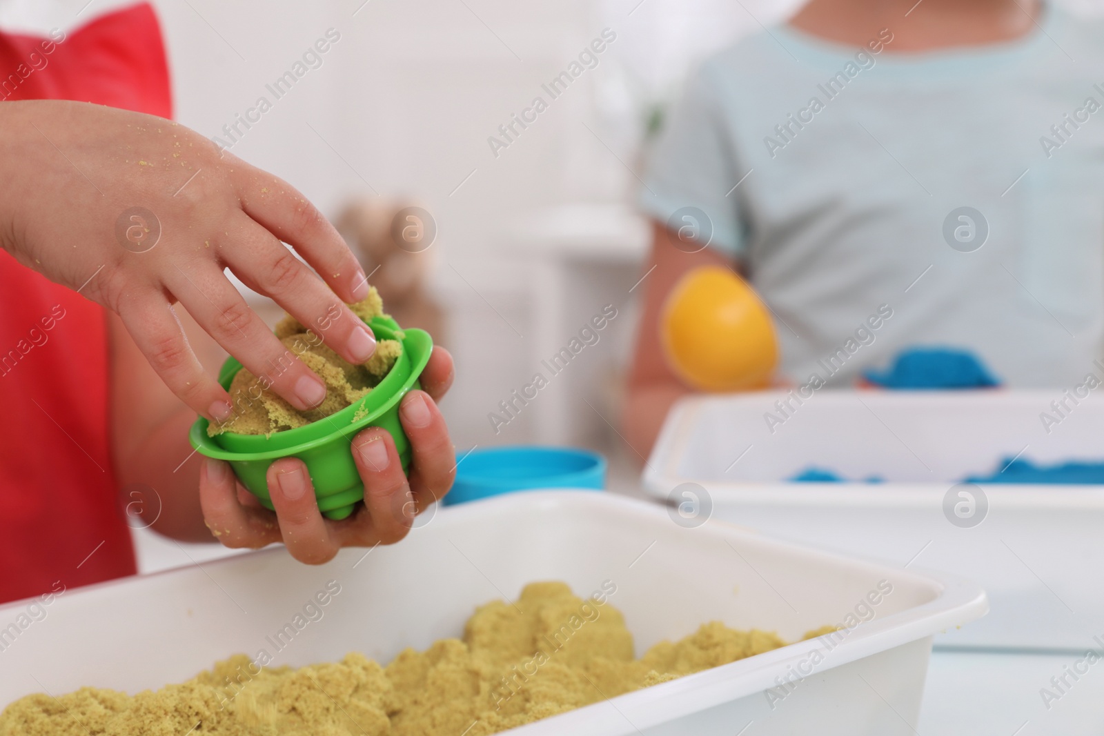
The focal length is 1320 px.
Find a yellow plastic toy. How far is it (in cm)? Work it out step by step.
Pixel: (717, 332)
Opposite edges: (684, 276), (754, 388)
Size in pixels = √((754 − 684)² + (388 − 276)²) = 132 px
True size ≈ 7.1 cm
Depth = focal length × true size / size in pixels = 1320 × 7.1 / 132 = 71.0 cm
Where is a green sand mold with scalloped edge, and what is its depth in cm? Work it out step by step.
Pixel: (325, 432)
Opposite edges: (239, 478), (428, 359)
Size in pixels = √((428 − 239)² + (478 − 359)²) = 223 px
True size ≈ 7.4 cm
Depth = focal length × true size / size in pixels = 1320 × 7.4 / 223 = 43.8 cm
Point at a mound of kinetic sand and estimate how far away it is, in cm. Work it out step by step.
Pixel: (320, 362)
Opposite edges: (208, 432), (393, 340)
Size in pixels = √((393 − 208)² + (432 − 340)²) = 207 px
True size ≈ 7.0 cm
Depth = focal length × true size / size in pixels = 1320 × 7.0 / 207 = 44.6 cm
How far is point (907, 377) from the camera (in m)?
0.74
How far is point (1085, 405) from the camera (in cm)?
69.1
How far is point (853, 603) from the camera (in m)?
0.45
